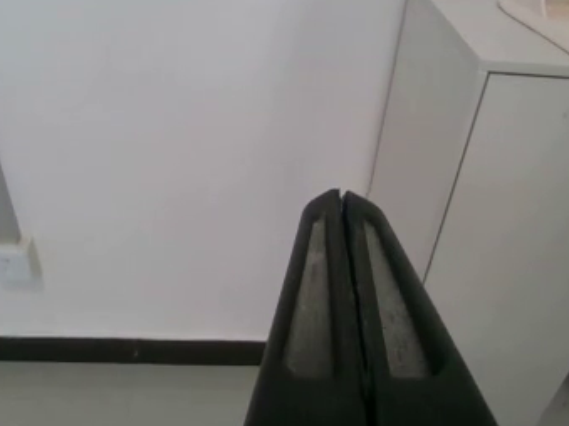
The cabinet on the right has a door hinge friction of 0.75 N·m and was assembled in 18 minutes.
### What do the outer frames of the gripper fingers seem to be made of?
Black plastic or rubber

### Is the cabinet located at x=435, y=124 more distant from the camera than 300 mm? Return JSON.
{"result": true}

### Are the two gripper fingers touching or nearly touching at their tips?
Yes

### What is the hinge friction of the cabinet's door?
The cabinet's door hinge friction is 0.75 N·m.

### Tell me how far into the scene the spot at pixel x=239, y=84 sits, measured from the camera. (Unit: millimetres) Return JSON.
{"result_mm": 720}

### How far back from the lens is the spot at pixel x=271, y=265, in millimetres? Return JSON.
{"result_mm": 889}

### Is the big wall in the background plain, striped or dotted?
Plain

